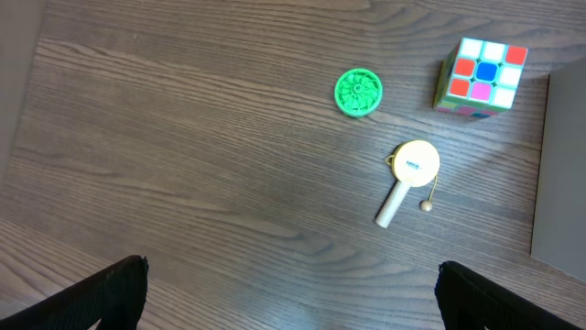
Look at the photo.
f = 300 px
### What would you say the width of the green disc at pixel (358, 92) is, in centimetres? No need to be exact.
About 5 cm across.

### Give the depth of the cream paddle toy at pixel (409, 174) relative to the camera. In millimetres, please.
The cream paddle toy at pixel (409, 174) sits about 316 mm away.

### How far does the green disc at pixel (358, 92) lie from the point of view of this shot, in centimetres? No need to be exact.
About 32 cm.

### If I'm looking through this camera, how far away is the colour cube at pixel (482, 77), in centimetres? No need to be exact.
The colour cube at pixel (482, 77) sits about 27 cm away.

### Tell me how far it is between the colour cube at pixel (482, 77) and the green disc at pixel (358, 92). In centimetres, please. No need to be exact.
Just about 11 cm.

